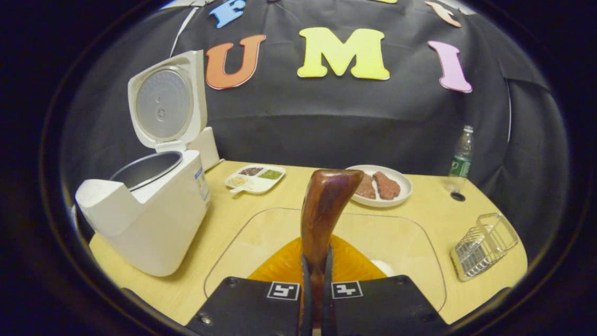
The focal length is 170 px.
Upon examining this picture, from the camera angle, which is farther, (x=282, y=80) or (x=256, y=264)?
(x=282, y=80)

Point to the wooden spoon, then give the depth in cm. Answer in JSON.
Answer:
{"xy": [323, 208], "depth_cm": 8.7}

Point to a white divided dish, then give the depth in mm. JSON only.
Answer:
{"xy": [255, 178], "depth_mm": 504}

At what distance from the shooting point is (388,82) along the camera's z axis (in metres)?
0.50

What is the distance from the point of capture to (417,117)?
0.51 m

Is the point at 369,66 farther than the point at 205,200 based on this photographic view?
Yes

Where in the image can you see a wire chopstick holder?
(483, 246)

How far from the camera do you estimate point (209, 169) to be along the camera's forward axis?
60.8 centimetres

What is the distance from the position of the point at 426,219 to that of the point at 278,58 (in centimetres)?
79.0

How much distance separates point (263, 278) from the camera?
0.08 meters

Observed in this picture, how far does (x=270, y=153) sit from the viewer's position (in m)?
0.70

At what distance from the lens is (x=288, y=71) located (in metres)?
0.57

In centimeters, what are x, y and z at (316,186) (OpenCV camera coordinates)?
(0.9, 1.1, 8.6)

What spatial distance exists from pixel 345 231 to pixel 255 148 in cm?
53.5

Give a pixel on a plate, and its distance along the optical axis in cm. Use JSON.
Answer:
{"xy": [406, 188], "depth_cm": 39.2}

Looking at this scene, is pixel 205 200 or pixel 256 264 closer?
pixel 256 264

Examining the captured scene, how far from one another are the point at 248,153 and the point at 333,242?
2.121ft

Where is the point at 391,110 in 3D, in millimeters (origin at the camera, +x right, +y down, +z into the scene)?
(343, -250, 535)

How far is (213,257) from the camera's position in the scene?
0.769 feet

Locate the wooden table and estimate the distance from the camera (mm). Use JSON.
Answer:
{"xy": [228, 214], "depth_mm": 361}

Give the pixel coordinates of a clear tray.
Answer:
[398, 240]

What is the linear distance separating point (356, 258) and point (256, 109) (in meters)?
0.67

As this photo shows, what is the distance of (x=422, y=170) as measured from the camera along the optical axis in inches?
22.44
